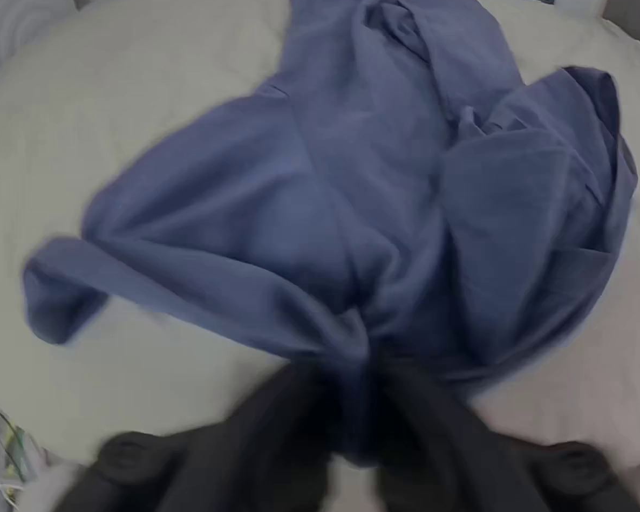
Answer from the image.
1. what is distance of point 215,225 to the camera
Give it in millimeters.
Somewhere near 143 mm.
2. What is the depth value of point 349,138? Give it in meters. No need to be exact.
The camera is 0.16 m from point 349,138.
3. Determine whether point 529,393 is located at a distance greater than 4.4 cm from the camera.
yep
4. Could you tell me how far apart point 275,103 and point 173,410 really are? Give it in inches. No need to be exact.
About 7 in.
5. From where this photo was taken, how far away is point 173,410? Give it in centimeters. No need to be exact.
Estimated at 11 cm.
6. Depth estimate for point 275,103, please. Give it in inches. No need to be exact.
Maybe 7 in.
